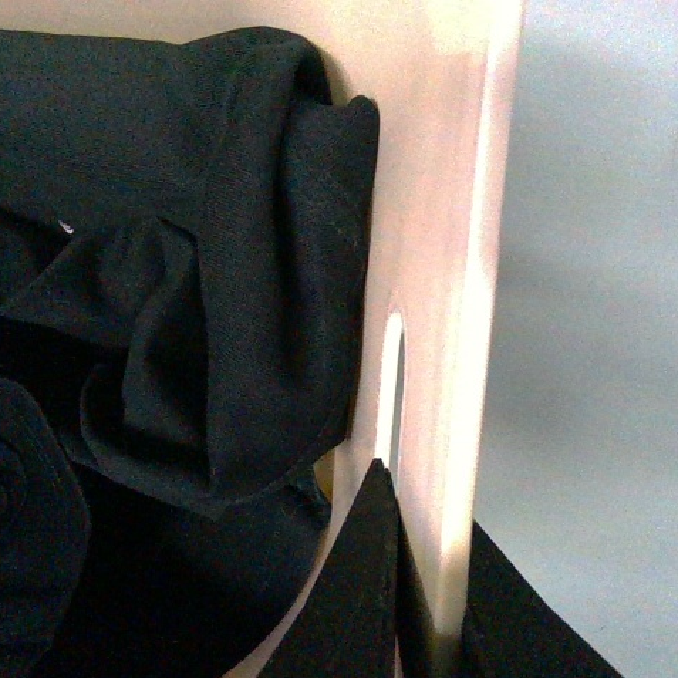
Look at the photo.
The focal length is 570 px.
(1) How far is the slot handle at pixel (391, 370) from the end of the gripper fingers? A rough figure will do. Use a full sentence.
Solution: Measured at the fingertips, my distance to the slot handle at pixel (391, 370) is 0.02m.
